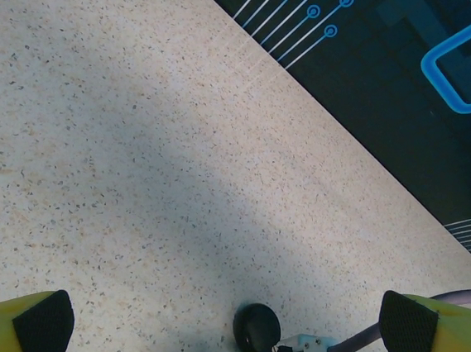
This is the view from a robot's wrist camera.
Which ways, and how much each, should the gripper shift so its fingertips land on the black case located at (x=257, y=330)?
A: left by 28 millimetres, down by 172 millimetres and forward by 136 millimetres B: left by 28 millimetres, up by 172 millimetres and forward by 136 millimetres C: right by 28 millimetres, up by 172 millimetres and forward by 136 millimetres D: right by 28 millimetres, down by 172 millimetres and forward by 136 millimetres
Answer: D
